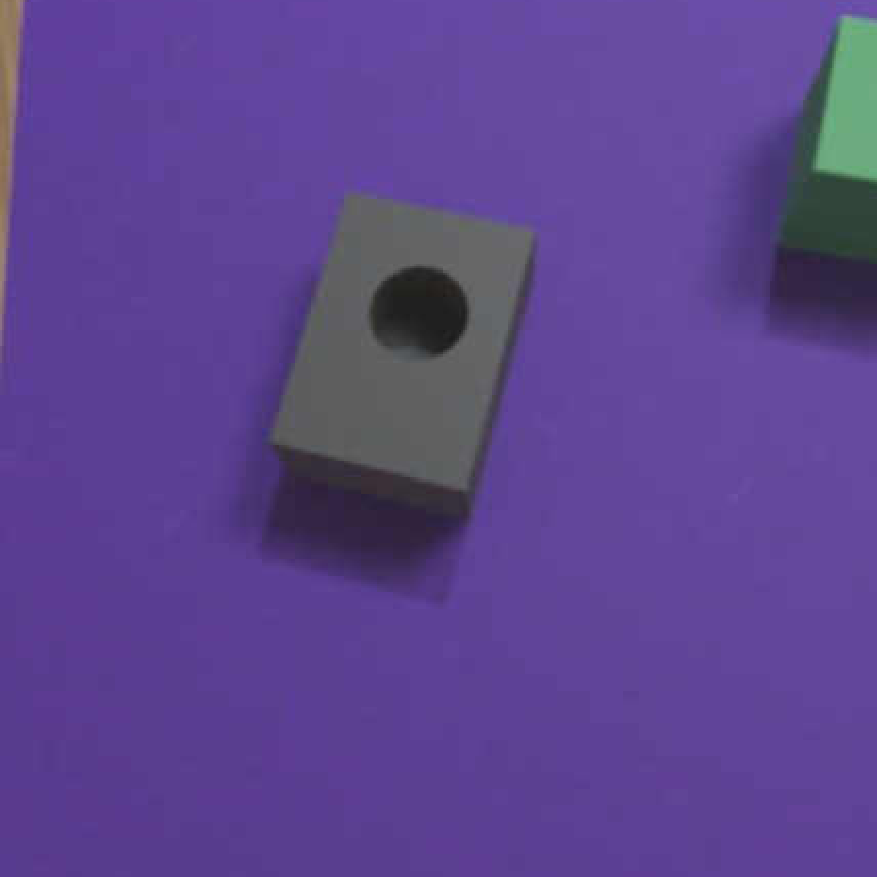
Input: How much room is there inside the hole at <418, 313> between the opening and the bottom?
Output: 3cm
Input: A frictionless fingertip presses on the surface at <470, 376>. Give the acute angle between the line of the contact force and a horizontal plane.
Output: 90°
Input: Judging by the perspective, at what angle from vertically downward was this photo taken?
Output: 16°
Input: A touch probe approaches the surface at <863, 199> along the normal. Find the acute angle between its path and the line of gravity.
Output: 90°
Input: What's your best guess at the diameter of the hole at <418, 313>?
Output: 3cm
